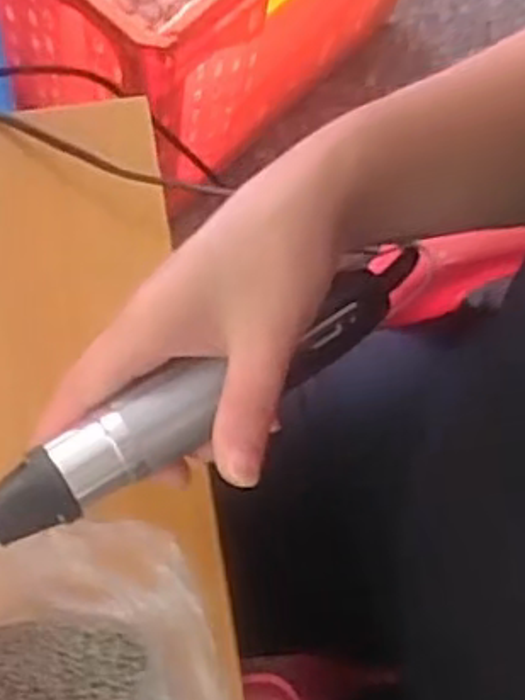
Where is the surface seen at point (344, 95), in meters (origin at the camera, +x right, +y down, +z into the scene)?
(0.097, -0.322, 1.351)

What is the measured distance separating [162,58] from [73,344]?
0.364 metres

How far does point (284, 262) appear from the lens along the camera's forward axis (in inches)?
13.91

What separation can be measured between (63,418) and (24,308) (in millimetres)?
214

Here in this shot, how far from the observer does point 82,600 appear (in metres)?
0.411

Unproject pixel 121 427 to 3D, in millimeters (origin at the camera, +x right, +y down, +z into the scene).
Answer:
(-52, 28, 353)

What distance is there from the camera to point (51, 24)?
2.990ft

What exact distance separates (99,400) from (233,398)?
0.054m

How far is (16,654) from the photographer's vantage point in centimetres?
39.6

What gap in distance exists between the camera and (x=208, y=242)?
0.354 m

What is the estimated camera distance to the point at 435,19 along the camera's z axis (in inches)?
57.13

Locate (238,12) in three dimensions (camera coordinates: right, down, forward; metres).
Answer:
(-0.027, -0.298, 0.929)

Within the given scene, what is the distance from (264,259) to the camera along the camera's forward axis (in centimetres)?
35.1

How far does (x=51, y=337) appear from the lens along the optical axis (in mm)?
570

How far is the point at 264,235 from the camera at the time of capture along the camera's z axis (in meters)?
0.353
